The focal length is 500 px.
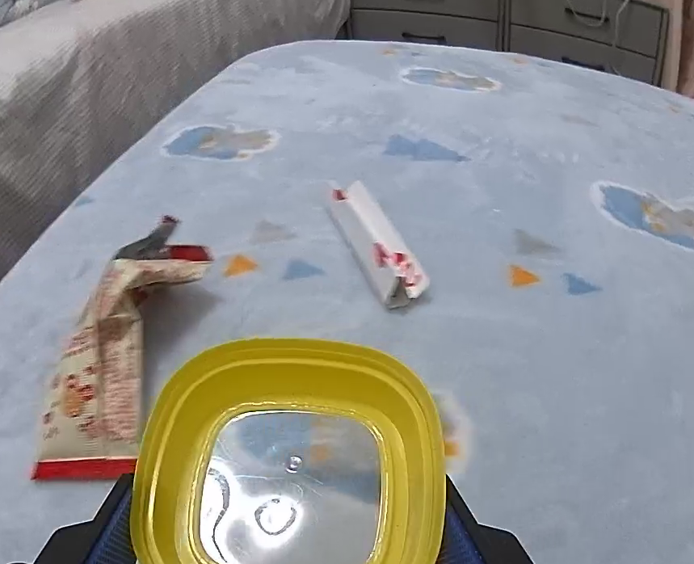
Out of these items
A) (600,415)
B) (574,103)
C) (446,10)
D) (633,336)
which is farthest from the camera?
(446,10)

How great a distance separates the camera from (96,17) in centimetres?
59.2

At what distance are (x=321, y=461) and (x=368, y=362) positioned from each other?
0.095 feet

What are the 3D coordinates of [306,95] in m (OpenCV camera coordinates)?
(-0.030, -0.156, 0.394)

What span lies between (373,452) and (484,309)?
0.355ft

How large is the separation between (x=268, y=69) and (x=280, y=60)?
0.029 metres

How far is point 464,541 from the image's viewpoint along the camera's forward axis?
0.085 meters

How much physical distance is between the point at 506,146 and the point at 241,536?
0.294 meters

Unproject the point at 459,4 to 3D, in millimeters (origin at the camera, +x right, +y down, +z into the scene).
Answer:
(340, -806, 1250)

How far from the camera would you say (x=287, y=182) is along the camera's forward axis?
289 mm

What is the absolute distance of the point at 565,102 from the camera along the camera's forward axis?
0.385m

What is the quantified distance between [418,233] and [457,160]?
8.4 cm

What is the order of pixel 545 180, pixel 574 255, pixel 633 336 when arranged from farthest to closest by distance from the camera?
pixel 545 180 → pixel 574 255 → pixel 633 336

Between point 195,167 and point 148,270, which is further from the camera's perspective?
point 195,167

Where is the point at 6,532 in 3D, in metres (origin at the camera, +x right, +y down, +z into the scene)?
(-0.123, 0.088, 0.132)

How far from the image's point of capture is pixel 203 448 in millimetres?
121

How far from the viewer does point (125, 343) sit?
0.173m

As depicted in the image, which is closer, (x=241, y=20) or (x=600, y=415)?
(x=600, y=415)

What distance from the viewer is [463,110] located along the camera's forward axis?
36.2 cm

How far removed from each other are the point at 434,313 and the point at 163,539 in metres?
0.142

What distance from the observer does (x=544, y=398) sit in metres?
0.173

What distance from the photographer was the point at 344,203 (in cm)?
24.6
